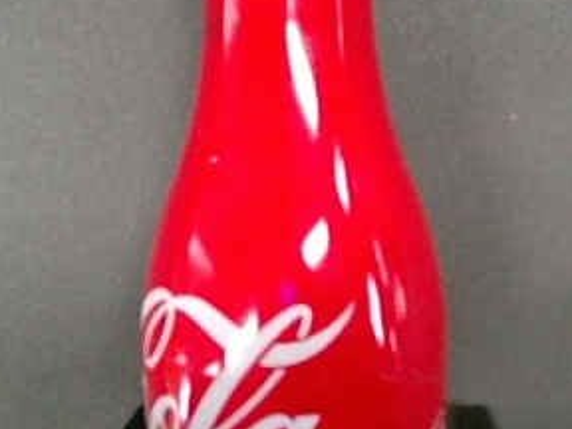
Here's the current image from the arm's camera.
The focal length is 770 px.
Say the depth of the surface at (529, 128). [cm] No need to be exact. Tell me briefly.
The surface at (529, 128) sits about 15 centimeters away.
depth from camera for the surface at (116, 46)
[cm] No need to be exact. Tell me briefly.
The depth is 15 centimeters.
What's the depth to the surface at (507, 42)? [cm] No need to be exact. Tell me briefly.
I'd estimate 15 centimeters.
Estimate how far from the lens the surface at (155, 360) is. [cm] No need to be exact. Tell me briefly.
12 centimeters.
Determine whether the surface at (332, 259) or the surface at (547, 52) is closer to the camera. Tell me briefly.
The surface at (332, 259).
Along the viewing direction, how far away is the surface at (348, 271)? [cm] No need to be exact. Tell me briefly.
About 11 centimeters from the camera.
